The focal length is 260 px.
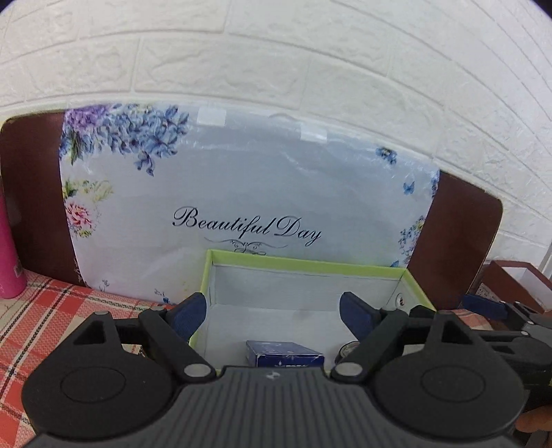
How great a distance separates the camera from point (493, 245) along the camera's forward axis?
38.8 centimetres

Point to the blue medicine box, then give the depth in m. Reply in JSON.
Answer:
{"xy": [284, 356], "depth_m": 0.184}

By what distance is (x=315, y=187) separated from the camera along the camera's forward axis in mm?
277

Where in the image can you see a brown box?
[514, 279]

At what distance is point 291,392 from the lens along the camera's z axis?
0.172ft

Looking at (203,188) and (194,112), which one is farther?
(203,188)

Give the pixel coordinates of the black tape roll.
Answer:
(346, 349)

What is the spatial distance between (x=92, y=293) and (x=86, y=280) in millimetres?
23

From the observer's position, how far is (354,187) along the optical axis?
282mm

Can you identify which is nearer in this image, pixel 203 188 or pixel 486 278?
pixel 203 188

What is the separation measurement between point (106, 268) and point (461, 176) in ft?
1.757

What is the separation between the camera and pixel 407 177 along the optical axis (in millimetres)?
282

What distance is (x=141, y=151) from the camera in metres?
0.236

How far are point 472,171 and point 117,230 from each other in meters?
0.520

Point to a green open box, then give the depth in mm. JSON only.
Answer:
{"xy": [310, 263], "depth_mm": 316}

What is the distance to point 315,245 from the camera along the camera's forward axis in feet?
1.016

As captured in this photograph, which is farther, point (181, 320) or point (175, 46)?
point (175, 46)

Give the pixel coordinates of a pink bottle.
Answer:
(8, 255)

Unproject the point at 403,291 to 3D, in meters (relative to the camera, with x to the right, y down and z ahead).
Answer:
(0.188, 0.083, 0.328)

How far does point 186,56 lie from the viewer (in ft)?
0.711

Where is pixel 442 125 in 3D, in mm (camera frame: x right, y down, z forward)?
(235, -150, 275)

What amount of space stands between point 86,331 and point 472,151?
47.1 centimetres

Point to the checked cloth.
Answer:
(41, 310)
